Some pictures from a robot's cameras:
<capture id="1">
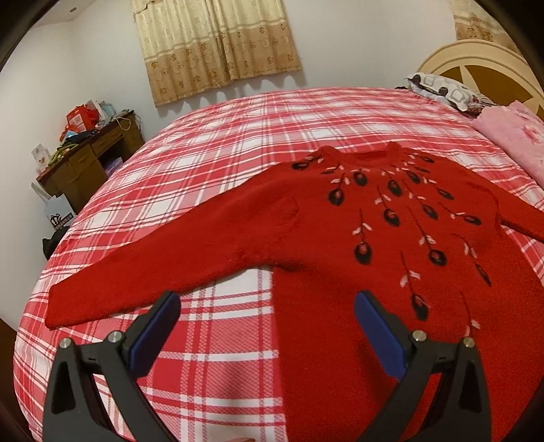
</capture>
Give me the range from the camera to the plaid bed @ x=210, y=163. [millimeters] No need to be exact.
Close to 420 mm.

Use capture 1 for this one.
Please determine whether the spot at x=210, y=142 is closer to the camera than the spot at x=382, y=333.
No.

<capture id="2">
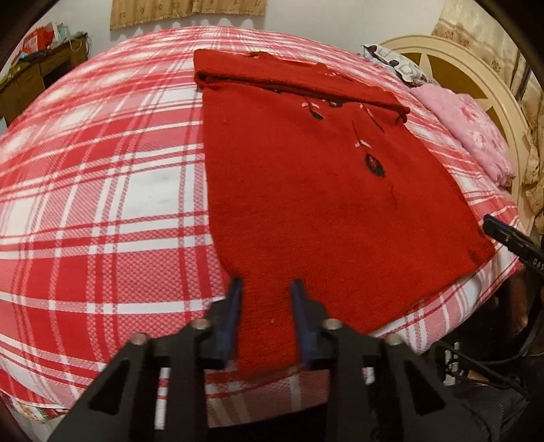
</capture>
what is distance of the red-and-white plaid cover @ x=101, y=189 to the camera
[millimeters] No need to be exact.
Somewhere near 125 mm.

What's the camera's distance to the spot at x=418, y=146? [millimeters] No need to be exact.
I'd estimate 251 mm.

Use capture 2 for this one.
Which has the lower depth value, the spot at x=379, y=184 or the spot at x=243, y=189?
Going with the spot at x=243, y=189.

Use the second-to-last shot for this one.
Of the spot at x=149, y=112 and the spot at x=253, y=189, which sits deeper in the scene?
The spot at x=149, y=112 is the farther one.

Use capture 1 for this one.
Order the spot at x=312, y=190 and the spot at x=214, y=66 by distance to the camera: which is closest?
The spot at x=312, y=190, I think.

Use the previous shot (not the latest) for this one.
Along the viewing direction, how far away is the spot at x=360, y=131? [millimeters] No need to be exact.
I'd estimate 410 mm.

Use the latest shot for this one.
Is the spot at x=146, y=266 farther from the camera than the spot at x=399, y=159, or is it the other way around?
I'd go with the spot at x=399, y=159.

